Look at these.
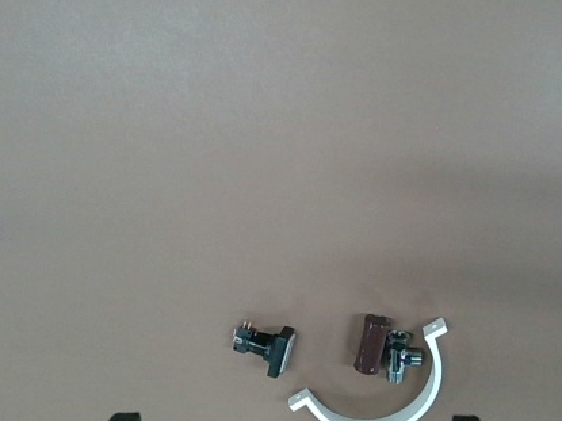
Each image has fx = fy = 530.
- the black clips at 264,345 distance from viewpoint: 22.4 inches
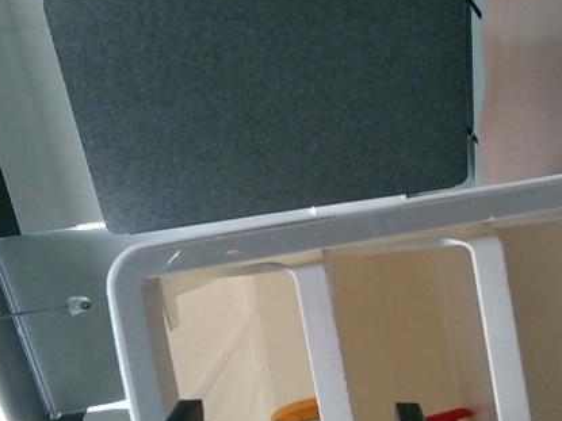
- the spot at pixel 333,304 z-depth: 7.5 inches
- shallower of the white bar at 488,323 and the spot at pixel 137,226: the white bar at 488,323
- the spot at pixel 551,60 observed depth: 16.8 inches
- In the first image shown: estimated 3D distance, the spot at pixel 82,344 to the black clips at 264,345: 8.4 inches
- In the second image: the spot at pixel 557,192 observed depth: 7.3 inches
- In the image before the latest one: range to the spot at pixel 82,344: 24.0 inches
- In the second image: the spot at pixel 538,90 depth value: 17.9 inches
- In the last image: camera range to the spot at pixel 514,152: 20.4 inches
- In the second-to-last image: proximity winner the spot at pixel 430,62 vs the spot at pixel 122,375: the spot at pixel 430,62
